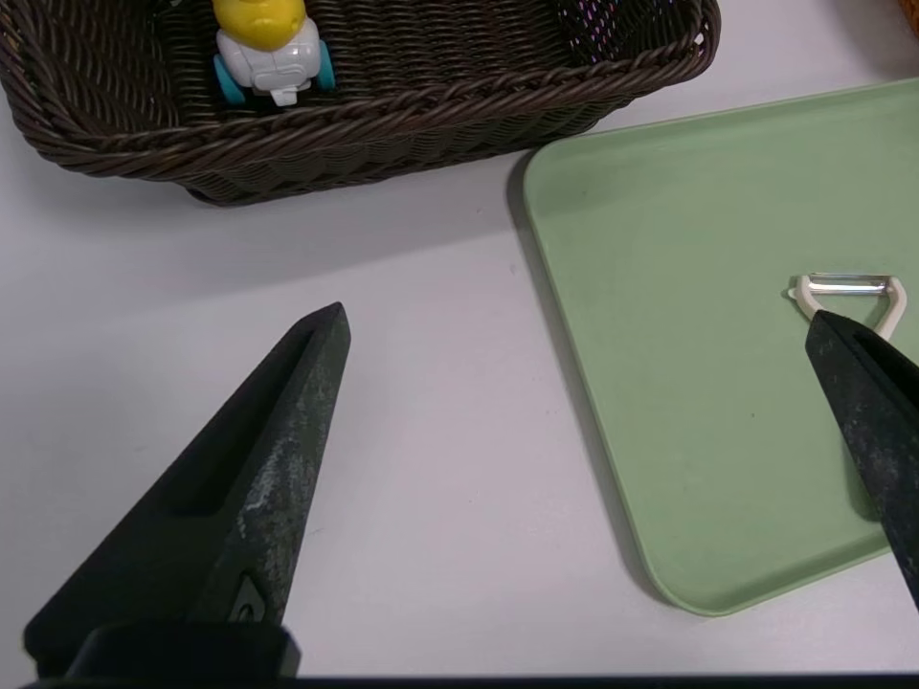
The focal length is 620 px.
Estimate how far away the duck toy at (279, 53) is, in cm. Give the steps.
True size ≈ 5.3 cm
Endpoints: (218, 53), (328, 53)
Size in the image = 328 - 218 = 110 px
Depth = focal length * true size / size in the image = 620 * 5.3 / 110 = 29.9 cm
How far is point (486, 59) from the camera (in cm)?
37.9
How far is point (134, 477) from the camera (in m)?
0.291
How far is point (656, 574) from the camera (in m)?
0.298
